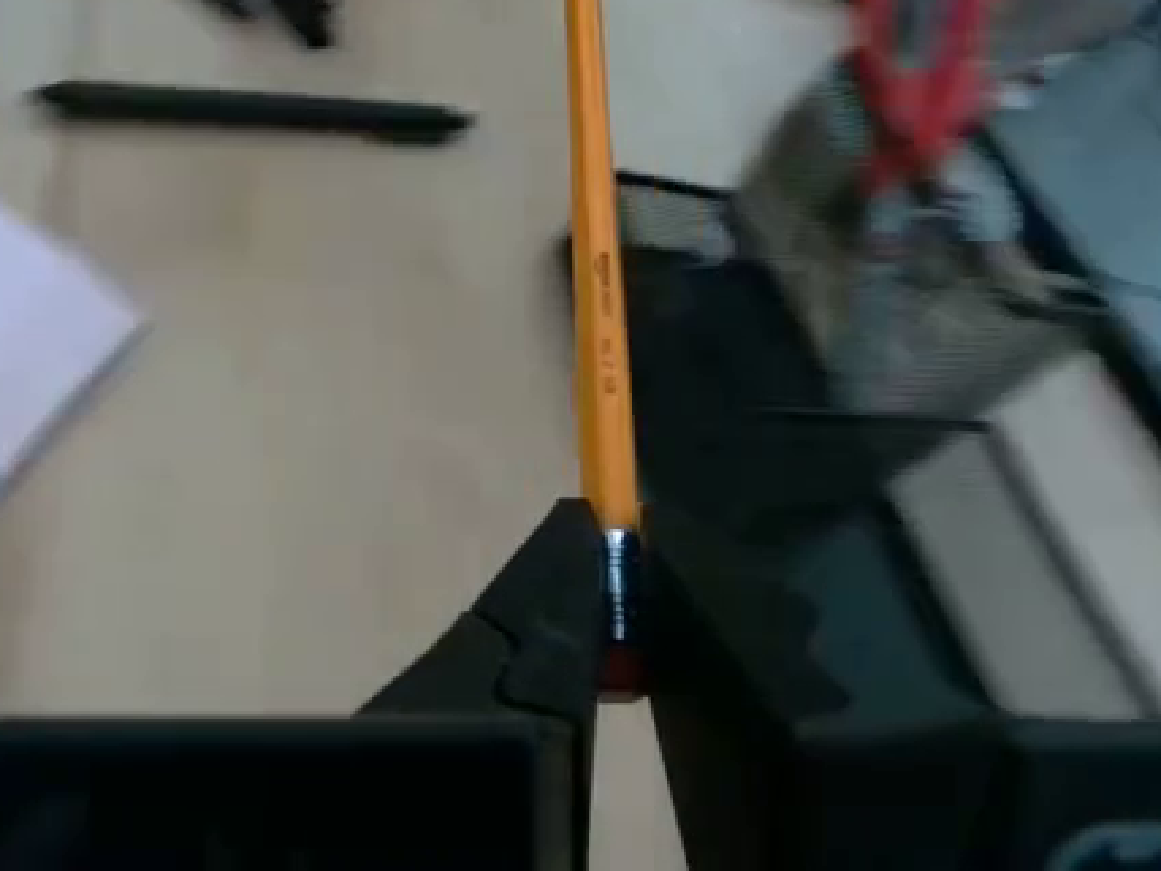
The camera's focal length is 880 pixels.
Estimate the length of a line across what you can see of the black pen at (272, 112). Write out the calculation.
Actual size ~ 13.8 cm
Opposite edges: (36, 97), (469, 126)
Apparent size = sqrt((469 - 36)**2 + (126 - 97)**2) = 434 px
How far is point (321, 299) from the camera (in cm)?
24.6
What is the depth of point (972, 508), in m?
0.271
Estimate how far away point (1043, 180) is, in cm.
298.6
